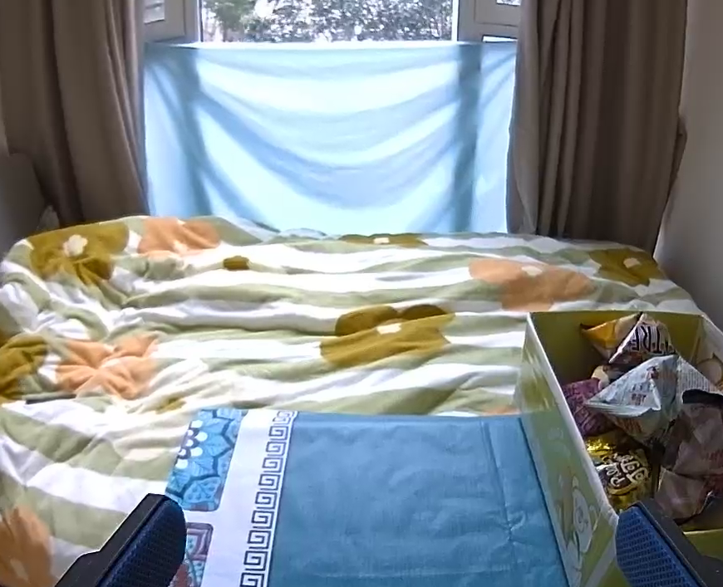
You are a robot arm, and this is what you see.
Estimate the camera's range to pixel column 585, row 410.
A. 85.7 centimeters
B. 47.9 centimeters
B

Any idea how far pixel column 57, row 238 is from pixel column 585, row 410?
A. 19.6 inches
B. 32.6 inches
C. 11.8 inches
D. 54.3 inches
D

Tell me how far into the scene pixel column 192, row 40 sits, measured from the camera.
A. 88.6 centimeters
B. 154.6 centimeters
B

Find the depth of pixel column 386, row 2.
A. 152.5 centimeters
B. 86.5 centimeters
A

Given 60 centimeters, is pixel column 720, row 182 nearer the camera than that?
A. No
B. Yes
A

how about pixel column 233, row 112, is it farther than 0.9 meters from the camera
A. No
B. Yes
B

